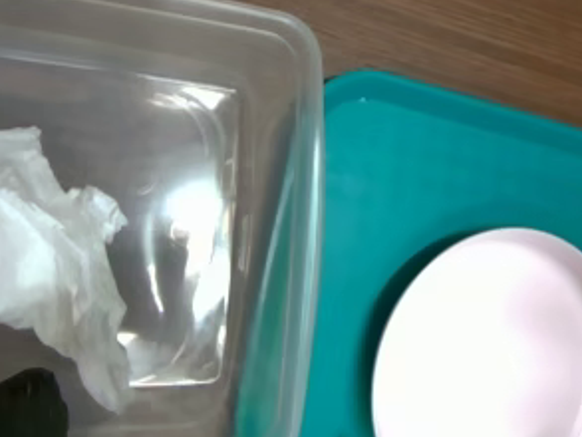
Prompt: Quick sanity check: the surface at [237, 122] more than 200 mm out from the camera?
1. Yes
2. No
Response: 1. Yes

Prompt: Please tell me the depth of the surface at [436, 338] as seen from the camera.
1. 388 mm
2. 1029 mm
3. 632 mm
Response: 1. 388 mm

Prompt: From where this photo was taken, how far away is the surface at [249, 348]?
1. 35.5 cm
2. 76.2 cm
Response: 1. 35.5 cm

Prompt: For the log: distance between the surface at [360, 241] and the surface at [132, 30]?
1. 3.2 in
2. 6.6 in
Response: 2. 6.6 in

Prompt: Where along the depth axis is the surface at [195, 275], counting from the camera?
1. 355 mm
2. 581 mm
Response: 1. 355 mm

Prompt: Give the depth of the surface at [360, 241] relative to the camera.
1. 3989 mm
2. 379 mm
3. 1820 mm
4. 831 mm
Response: 2. 379 mm

